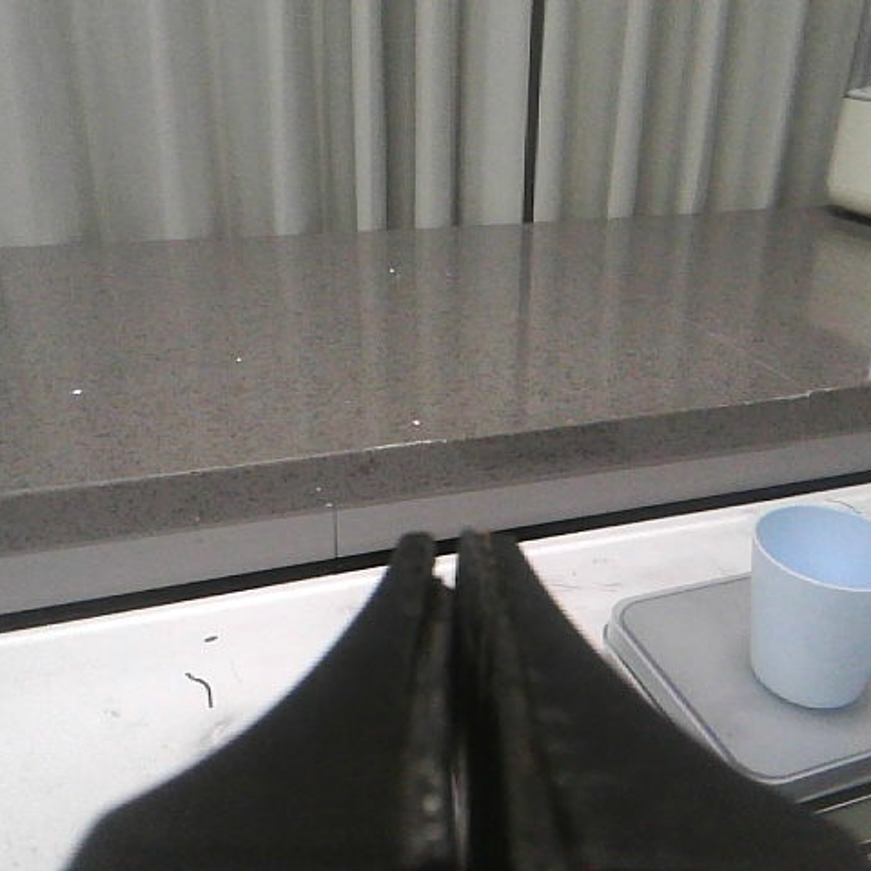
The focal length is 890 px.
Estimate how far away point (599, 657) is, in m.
0.088
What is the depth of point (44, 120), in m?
1.040
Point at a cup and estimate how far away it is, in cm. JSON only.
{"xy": [813, 663], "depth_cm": 44.1}
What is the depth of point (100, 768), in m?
0.464
